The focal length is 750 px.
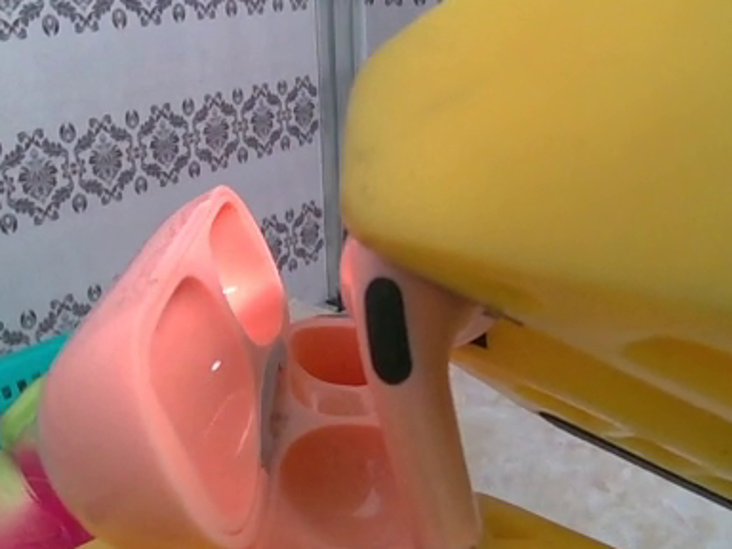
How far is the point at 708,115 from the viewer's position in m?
0.038

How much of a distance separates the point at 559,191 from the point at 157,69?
24.36 inches

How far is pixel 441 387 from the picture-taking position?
0.060 metres

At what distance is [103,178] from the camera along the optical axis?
593 millimetres

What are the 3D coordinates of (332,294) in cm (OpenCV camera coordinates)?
(-3.9, 2.3, 87.2)

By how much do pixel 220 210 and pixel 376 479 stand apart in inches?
1.48

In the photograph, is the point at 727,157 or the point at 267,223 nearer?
the point at 727,157

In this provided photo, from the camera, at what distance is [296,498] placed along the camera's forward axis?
71 millimetres

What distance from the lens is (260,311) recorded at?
0.095 metres

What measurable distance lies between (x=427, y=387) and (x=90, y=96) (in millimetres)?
572

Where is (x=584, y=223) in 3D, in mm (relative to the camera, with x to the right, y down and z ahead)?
(12, -3, 42)

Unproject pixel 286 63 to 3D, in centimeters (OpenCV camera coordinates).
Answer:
(-7.8, -20.7, 73.1)

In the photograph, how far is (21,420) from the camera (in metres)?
0.475

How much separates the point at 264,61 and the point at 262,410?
673 millimetres

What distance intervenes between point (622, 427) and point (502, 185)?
4.2cm

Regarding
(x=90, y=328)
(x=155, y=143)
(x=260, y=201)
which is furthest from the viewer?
(x=260, y=201)

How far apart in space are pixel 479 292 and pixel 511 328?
0.028 m

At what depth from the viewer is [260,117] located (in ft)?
2.354

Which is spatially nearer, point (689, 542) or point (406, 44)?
point (406, 44)

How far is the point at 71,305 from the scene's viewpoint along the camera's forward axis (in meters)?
0.593

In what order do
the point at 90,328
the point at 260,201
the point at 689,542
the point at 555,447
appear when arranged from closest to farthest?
the point at 90,328
the point at 689,542
the point at 555,447
the point at 260,201

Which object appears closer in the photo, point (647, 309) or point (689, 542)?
point (647, 309)

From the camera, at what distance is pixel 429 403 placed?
59 millimetres
